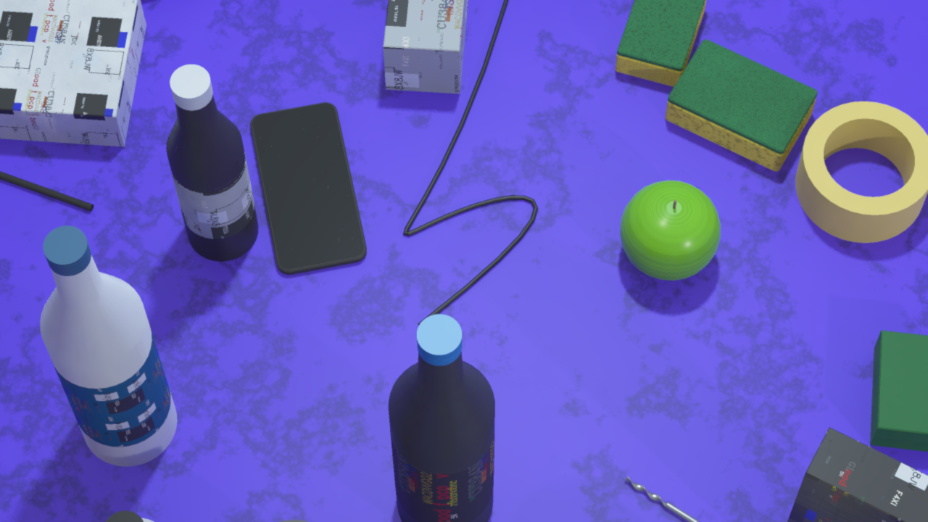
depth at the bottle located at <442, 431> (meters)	1.5
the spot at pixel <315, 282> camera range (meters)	1.7
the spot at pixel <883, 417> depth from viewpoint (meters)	1.6
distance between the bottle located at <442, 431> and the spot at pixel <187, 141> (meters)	0.3
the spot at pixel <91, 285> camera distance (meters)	1.4
